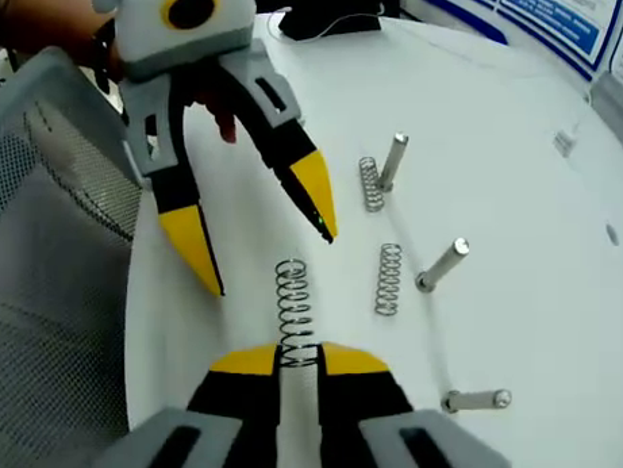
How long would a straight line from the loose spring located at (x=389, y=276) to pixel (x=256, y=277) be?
9.7 cm
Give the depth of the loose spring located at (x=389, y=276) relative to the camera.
20.4 cm
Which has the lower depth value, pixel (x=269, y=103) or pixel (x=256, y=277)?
Pixel (x=269, y=103)
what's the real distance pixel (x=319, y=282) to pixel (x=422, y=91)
32.2 cm
